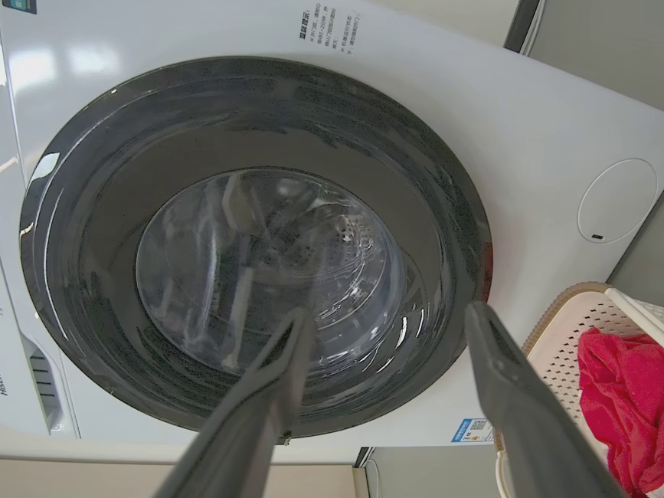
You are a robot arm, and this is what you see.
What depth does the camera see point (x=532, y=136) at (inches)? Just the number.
16.0
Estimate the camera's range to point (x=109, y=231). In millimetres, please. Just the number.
404
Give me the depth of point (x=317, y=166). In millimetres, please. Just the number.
383
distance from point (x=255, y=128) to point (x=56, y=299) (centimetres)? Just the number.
28.0
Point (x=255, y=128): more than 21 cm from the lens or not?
Yes
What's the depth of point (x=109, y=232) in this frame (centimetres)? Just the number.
40.3
